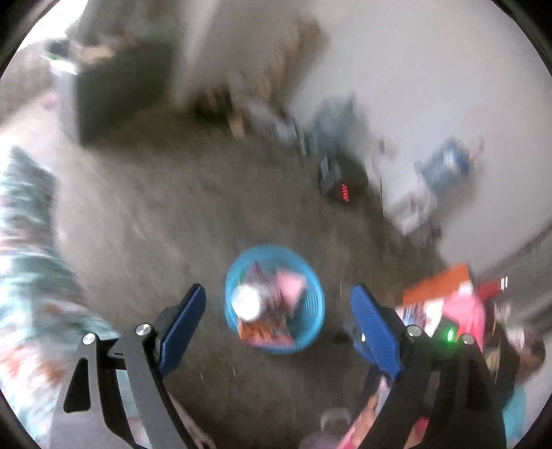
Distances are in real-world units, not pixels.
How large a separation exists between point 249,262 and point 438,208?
1592 millimetres

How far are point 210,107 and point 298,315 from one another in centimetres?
109.3

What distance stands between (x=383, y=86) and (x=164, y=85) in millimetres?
1377

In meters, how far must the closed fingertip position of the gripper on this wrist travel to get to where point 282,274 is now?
0.47

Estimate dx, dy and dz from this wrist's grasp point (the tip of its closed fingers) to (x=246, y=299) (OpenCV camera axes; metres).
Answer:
(-0.056, 0.092, 0.256)

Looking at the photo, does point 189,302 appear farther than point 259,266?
No

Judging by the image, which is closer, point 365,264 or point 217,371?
point 217,371

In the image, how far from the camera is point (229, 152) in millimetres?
982

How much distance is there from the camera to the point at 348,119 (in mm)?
1110

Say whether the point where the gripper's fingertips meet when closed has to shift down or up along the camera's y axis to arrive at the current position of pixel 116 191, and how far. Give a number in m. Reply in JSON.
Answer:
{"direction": "up", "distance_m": 0.191}

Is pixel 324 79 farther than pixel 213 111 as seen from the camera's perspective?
Yes

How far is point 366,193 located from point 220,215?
1.03 metres

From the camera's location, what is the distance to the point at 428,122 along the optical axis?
3.415 ft

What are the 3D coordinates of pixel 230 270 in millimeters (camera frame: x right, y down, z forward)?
(-157, 130, 699)

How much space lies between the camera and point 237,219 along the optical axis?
81.1 centimetres

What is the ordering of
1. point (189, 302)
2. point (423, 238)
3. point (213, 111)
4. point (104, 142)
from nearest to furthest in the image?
point (189, 302)
point (104, 142)
point (213, 111)
point (423, 238)

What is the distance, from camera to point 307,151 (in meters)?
1.29

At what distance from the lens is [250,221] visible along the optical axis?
834mm

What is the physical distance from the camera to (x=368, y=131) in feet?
4.18

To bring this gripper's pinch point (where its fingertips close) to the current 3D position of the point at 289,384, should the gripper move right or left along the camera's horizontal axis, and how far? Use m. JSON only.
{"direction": "right", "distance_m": 0.045}

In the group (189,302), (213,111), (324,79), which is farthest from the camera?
(324,79)

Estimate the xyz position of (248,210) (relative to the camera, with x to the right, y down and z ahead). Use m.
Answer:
(-0.113, -0.088, 0.857)

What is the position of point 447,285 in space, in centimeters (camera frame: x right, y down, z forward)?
(82.0, 25.3, 74.6)

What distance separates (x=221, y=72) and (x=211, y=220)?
104.4cm

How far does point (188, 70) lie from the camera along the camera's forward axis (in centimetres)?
84.0

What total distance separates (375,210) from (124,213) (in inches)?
54.95

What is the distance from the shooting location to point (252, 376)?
0.55 m
